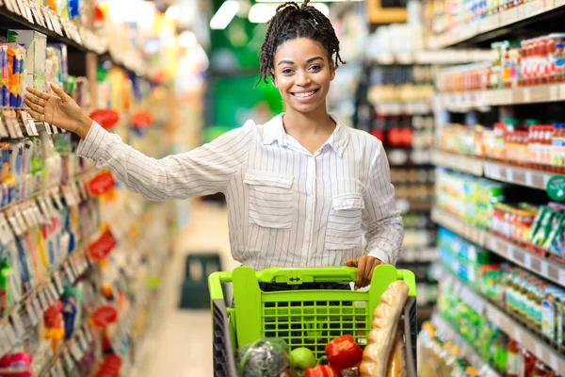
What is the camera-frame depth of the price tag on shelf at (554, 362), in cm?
347.0
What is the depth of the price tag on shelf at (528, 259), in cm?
388.1
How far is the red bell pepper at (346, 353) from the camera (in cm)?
223.4
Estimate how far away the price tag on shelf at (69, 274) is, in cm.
381.4
